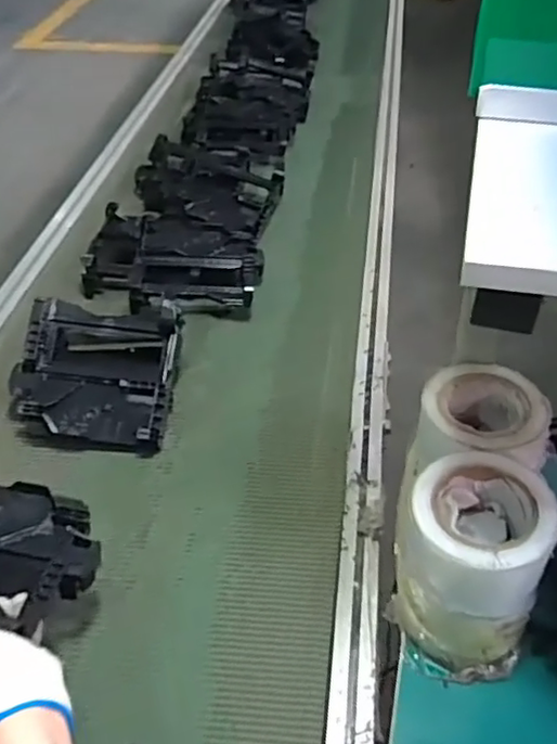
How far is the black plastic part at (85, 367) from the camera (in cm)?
81.9
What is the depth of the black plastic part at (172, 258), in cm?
100.6
